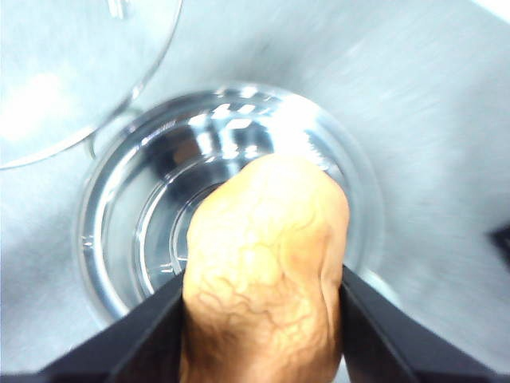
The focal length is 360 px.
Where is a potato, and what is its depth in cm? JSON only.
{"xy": [267, 255], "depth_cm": 9.5}
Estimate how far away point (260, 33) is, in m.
0.523
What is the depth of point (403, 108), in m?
0.474
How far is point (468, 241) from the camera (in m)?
0.407
